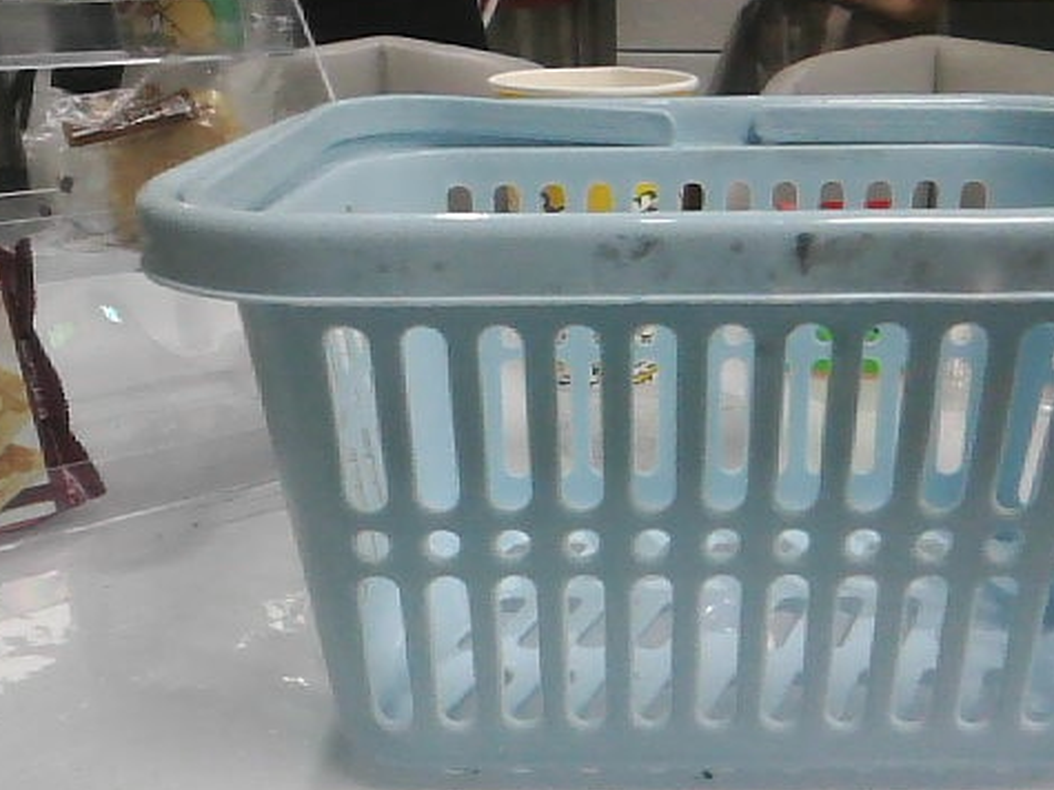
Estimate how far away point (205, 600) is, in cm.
44.4
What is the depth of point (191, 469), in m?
0.553
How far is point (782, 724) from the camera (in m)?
0.324
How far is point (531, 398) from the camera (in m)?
0.277
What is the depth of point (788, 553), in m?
0.297
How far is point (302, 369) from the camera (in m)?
0.275
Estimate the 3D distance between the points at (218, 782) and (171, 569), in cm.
15.1
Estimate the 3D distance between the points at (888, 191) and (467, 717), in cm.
26.9
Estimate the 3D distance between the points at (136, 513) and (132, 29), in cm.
27.8
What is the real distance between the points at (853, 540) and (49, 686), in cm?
28.9
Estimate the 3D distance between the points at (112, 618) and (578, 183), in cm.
25.3
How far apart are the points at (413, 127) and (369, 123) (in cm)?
2.0
